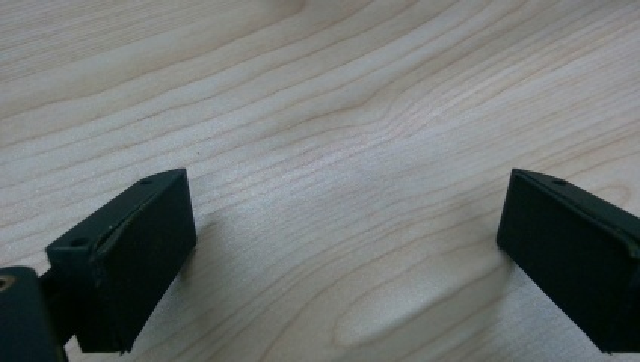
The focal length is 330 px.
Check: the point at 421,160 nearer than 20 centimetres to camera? Yes.
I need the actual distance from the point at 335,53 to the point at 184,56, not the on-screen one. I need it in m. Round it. Around 0.06 metres.
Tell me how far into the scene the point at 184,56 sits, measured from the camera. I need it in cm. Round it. I'd estimate 12 centimetres.
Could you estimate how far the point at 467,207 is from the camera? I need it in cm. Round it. It's roughly 10 centimetres from the lens.
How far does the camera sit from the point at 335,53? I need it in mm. Its depth is about 122 millimetres.
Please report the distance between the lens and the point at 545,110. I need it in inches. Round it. The point at 545,110 sits about 4 inches away.
